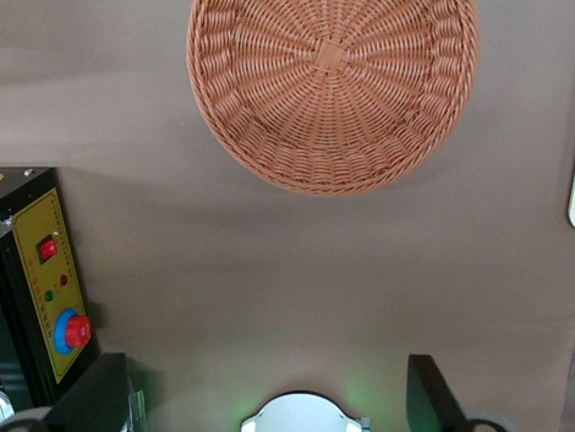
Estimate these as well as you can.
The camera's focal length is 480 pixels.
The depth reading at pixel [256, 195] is 0.600 meters.
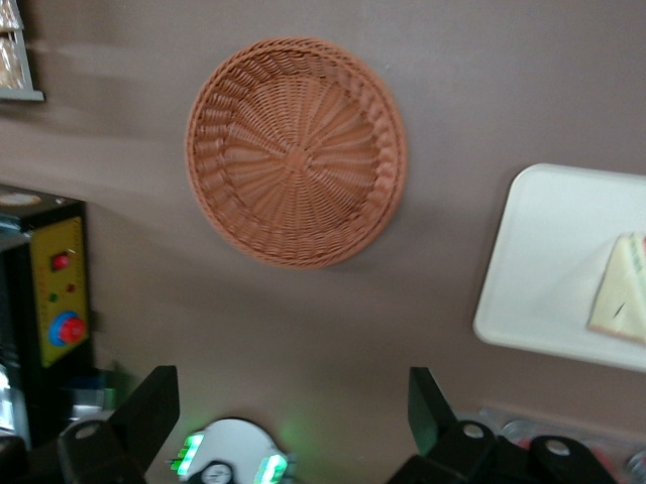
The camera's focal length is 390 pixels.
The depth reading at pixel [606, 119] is 0.477 meters.
